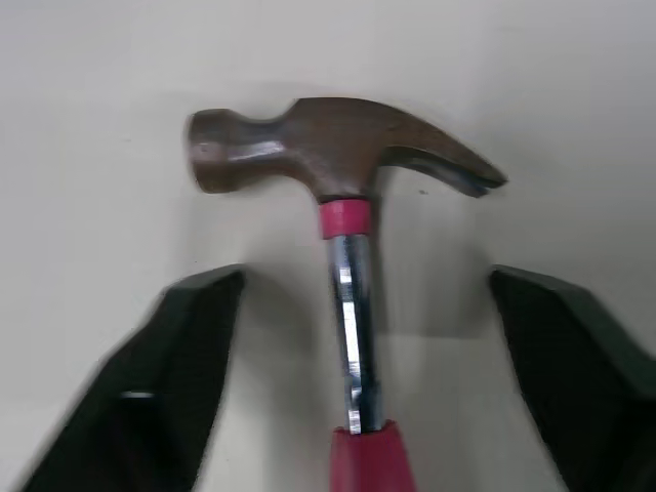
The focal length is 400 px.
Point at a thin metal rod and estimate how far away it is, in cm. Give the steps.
Location: (350, 250)
Endpoints: (348, 236), (363, 432)
Apparent span = sqrt((363 - 348)^2 + (432 - 236)^2) = 197 px
Real span ≈ 4.4 cm
Distance from the camera = focal length * real span / apparent span = 400 * 4.4 / 197 = 8.9 cm
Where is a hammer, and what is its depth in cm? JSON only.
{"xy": [331, 142], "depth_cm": 9.0}
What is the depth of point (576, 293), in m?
0.07
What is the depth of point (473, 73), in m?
0.10
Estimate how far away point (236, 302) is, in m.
0.10
